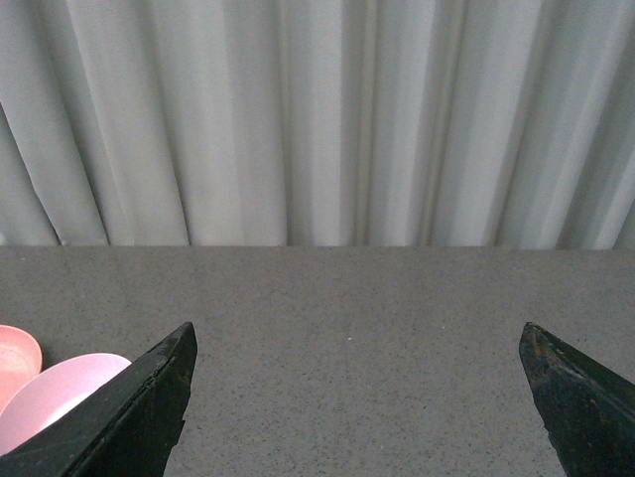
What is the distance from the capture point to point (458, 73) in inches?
23.83

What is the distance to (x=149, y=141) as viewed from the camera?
603 mm

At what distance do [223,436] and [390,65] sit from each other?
0.534 metres

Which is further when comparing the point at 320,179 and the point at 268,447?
the point at 320,179

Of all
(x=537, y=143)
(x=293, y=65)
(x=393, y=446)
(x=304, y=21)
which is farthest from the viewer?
(x=537, y=143)

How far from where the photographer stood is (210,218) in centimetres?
69.7

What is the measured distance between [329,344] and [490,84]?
0.441 metres

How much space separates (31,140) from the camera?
58.5 cm

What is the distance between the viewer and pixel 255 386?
1.446ft

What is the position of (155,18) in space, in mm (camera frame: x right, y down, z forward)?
(-222, -307, 535)

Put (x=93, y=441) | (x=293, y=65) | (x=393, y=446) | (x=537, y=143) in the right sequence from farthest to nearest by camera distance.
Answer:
(x=537, y=143) → (x=293, y=65) → (x=393, y=446) → (x=93, y=441)

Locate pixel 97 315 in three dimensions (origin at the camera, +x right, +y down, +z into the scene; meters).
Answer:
(-0.307, 0.101, 0.547)

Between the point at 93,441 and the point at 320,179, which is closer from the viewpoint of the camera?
the point at 93,441

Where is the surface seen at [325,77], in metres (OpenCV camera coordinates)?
(0.011, -0.238, 0.565)

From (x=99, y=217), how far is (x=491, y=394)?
0.667 m

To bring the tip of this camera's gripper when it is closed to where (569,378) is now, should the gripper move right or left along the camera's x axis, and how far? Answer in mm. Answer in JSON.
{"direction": "right", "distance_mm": 44}

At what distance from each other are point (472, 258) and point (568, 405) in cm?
61.9

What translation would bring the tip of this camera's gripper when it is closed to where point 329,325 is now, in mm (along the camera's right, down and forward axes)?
(8, 86, 423)

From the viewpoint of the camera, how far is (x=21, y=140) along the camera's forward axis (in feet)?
1.921

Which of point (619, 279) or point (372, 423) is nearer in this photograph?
point (372, 423)

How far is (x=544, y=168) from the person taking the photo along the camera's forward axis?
2.131 feet

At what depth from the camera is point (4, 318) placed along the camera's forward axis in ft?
1.787

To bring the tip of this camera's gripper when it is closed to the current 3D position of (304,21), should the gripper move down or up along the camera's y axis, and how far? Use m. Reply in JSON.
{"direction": "up", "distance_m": 0.327}

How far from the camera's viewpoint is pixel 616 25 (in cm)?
51.7

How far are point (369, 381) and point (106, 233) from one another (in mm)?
545

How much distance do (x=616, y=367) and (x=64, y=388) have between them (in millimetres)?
617

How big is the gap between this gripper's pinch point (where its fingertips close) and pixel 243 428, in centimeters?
34.8
